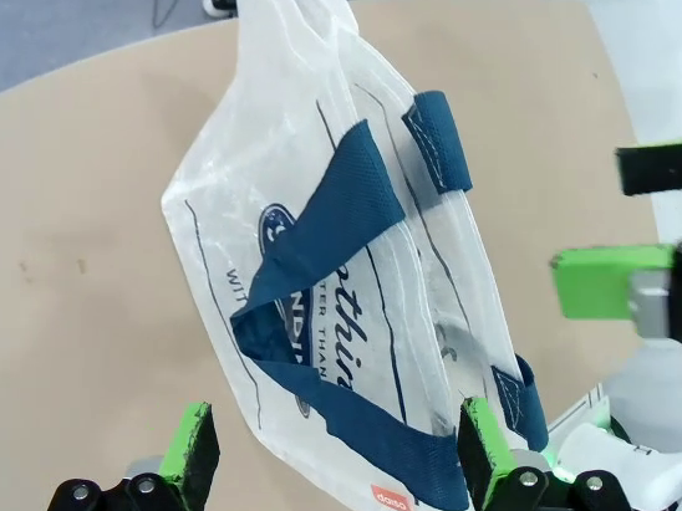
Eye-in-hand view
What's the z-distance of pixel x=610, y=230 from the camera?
around 596 mm
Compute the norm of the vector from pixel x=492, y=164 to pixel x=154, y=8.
around 1189 mm
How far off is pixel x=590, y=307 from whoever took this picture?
around 108 mm
